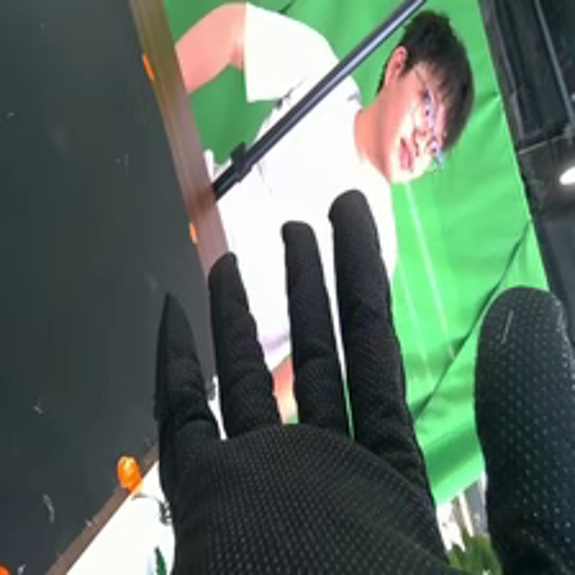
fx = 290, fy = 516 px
Depth estimate for point (175, 114), please. -> Roughly 18.6 inches.
Point (175, 114) is how far from the dark mat at (78, 257)? -> Roughly 11.3 inches.
What's the depth to the dark mat at (78, 257)? -> Roughly 8.8 inches.
Which is more close to camera, point (70, 455) or point (542, 186)? -> Point (70, 455).
Could you check if point (537, 160) is closer to the camera than 60 inches? -> No.
Which is nearest the camera out of point (3, 286) and point (481, 278)? -> Point (3, 286).
What's the depth to point (458, 347)? -> Roughly 56.4 inches.
What distance is there between point (537, 160) and point (458, 347)? -> Roughly 64.2 inches.
